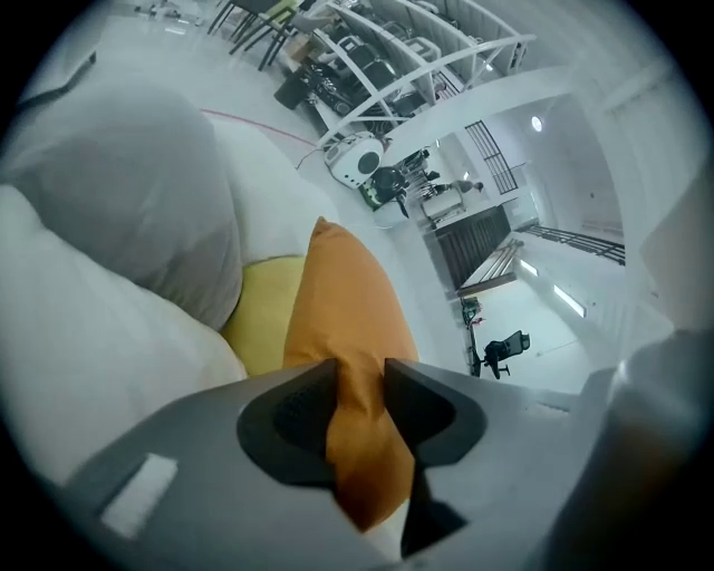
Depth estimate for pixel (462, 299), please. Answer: 3.73 m.
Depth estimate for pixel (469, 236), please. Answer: 3.73 m.
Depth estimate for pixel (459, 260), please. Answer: 3.45 m.
